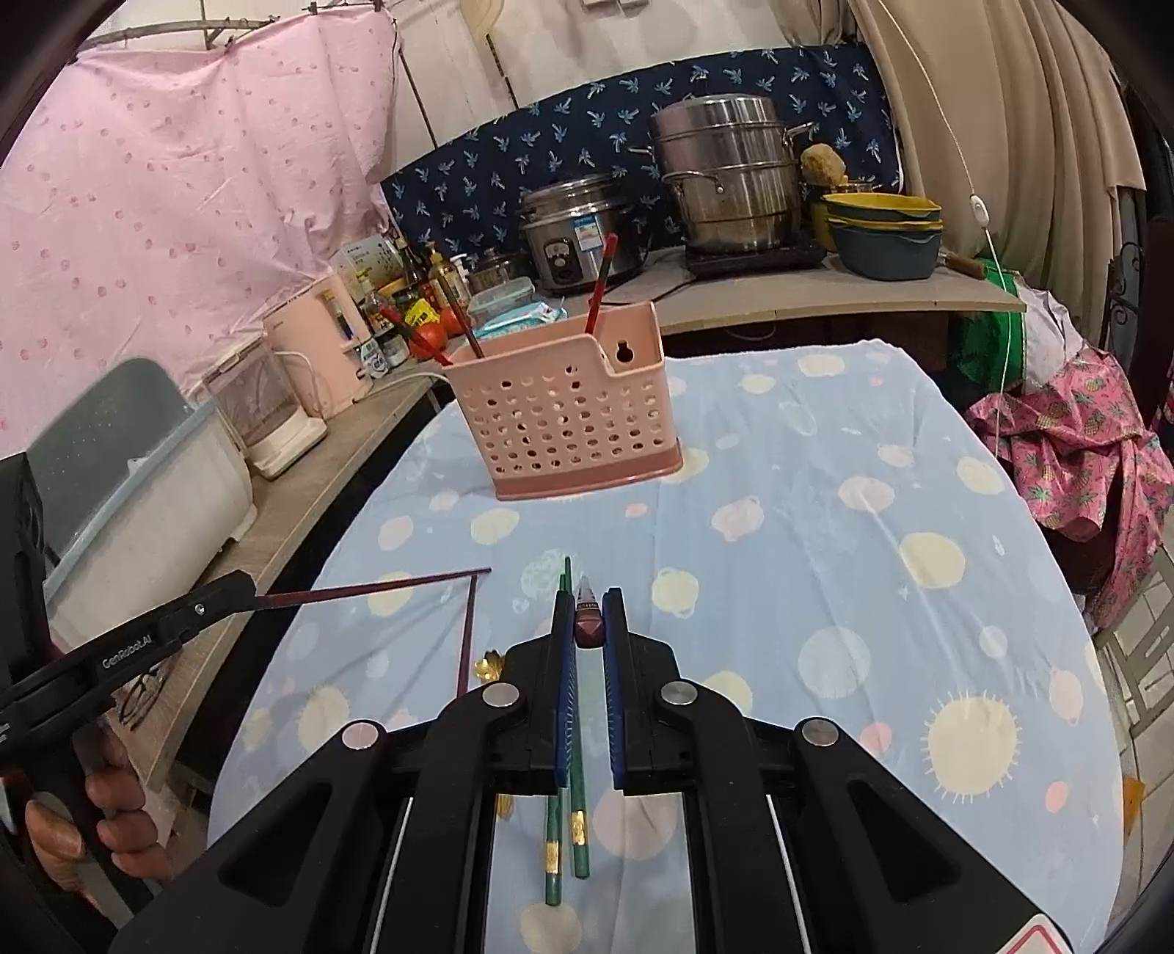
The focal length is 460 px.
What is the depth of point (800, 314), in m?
0.595
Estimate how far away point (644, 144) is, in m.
0.901
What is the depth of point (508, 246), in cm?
118.6
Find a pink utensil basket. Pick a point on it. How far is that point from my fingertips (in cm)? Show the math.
Where the fingertips would meet: at (593, 619), depth ≈ 12.9 cm
Pink utensil basket: at (560, 419), depth ≈ 38.8 cm
Forward = object depth - fingertip depth = 38.8 - 12.9 = 25.9 cm
Right of the fingertips ≈ -2.7 cm
Down from the fingertips ≈ -10.0 cm
Straight-line distance = √(forward² + right² + down²) = √(25.9² + (-2.7)² + (-10.0)²) = 27.9 cm
